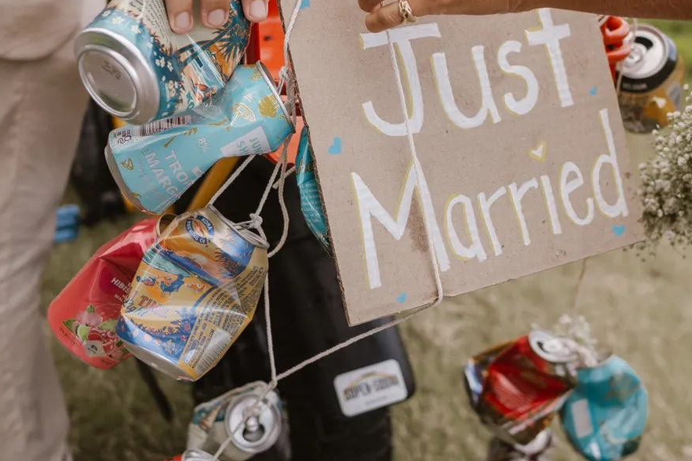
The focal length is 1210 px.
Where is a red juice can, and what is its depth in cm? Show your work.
Pixel: (100, 298)
Edge pixels: (74, 353), (140, 221)
Size in the image = √((140 - 74)² + (353 - 221)²) = 148 px
Physical size ≈ 11.6 cm
Distance = focal length × physical size / size in the image = 1210 × 11.6 / 148 = 94.8 cm
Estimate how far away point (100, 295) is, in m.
0.948
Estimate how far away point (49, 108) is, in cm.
116.2
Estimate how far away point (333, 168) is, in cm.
86.5
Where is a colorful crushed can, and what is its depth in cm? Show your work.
Pixel: (198, 140)
Edge pixels: (118, 183), (279, 98)
Size in the image = √((279 - 118)² + (183 - 98)²) = 182 px
Physical size ≈ 12.5 cm
Distance = focal length × physical size / size in the image = 1210 × 12.5 / 182 = 83.1 cm
